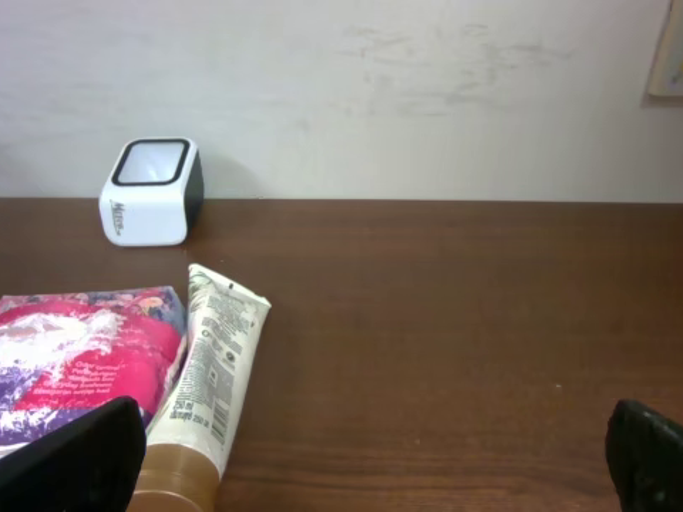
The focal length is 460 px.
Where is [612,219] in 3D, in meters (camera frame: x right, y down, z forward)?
(0.344, -0.046, 0.562)

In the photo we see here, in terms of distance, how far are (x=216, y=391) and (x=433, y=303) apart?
0.711 feet

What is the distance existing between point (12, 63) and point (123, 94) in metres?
0.130

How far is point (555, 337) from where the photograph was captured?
1.216 feet

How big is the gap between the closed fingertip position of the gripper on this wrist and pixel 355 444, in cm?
21.3

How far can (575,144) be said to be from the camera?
57.8 cm

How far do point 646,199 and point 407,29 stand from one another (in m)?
0.400

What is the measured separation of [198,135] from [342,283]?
0.301m

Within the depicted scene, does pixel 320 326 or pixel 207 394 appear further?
pixel 320 326

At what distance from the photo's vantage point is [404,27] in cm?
52.6

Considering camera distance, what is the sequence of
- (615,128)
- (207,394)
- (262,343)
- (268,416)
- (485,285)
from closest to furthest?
(207,394)
(268,416)
(262,343)
(485,285)
(615,128)

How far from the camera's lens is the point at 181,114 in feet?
1.941

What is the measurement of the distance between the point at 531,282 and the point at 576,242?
0.383ft

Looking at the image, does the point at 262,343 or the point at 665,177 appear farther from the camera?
the point at 665,177

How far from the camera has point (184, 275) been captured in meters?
0.474

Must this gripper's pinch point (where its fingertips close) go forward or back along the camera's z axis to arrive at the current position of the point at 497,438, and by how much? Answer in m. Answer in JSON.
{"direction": "forward", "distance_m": 0.194}

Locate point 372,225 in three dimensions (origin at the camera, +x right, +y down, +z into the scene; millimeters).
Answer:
(38, -37, 562)

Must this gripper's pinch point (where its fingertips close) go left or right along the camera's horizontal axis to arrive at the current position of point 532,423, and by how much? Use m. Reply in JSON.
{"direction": "right", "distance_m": 0.121}

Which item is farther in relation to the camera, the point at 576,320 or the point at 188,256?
the point at 188,256

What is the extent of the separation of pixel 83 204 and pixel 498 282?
1.788 feet

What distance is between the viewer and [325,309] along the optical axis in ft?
1.364

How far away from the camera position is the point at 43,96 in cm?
59.2

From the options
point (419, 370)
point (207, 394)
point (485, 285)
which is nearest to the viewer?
point (207, 394)

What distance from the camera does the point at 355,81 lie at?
0.559 m

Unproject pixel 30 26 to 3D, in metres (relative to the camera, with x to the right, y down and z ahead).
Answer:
(-0.359, -0.266, 0.552)

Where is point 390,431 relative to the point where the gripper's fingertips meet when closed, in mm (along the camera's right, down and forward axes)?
(26, 80, 203)

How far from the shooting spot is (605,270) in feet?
1.496
